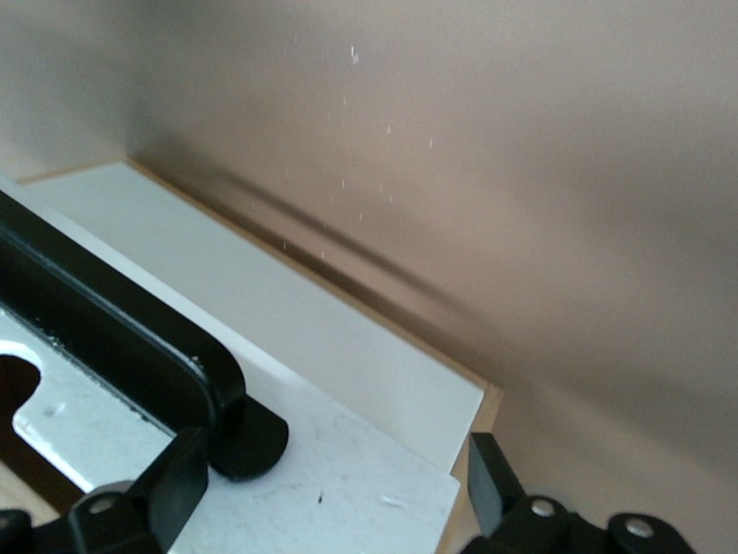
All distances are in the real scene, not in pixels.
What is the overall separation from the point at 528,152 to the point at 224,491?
0.641 ft

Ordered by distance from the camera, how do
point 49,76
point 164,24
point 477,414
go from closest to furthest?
1. point 477,414
2. point 164,24
3. point 49,76

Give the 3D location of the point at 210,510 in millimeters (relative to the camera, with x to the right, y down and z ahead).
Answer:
(-56, 81, 154)

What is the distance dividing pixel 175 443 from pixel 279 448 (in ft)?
0.14

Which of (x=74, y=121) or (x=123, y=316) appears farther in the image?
(x=74, y=121)

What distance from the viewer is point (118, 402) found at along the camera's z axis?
0.17 metres

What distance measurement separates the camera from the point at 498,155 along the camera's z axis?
0.22m

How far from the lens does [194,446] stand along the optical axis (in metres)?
0.14

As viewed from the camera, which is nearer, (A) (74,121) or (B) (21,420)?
(B) (21,420)

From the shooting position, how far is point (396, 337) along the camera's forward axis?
27.9 centimetres

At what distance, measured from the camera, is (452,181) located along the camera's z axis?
0.24 m

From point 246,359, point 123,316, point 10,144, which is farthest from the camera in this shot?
point 10,144

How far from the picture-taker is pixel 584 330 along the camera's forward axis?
24.0cm

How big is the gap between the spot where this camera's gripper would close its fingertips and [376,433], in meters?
0.04

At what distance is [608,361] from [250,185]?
0.806 feet

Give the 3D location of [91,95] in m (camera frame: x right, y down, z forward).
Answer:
(-0.215, -0.141, 0.338)

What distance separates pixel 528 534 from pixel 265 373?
13.5 cm

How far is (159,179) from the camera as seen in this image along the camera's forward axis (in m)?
0.34

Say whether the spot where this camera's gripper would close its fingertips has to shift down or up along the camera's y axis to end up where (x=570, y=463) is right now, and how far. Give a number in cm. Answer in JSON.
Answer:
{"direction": "down", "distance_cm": 5.8}

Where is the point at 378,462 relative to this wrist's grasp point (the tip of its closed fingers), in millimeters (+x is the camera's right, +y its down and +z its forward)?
(14, 17, 23)

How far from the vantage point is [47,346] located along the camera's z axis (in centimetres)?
18.4

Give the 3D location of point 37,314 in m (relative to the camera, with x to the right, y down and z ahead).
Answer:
(-0.135, 0.014, 0.179)

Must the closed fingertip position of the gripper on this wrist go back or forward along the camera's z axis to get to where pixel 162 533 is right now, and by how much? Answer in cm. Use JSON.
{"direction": "back", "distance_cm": 4.6}

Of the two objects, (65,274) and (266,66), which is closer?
(65,274)

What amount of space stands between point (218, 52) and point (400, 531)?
0.904 ft

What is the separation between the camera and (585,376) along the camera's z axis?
251 mm

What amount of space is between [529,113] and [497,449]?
0.15 m
